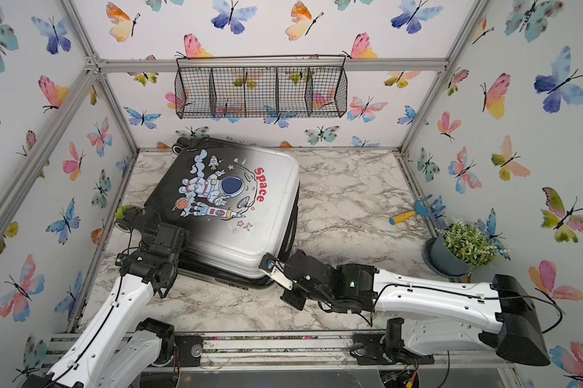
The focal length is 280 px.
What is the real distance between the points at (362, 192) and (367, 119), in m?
0.307
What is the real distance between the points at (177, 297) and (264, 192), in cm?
40.9
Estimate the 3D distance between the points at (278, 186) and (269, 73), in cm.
40.2
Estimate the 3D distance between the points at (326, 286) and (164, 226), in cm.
36.5
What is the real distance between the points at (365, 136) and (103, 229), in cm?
109.9
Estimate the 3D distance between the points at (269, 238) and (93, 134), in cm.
73.0
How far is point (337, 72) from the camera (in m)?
0.952
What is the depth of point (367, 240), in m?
0.965
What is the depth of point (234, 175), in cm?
84.9
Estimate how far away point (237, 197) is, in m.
0.799
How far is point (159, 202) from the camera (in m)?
0.792
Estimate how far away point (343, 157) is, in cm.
120.7
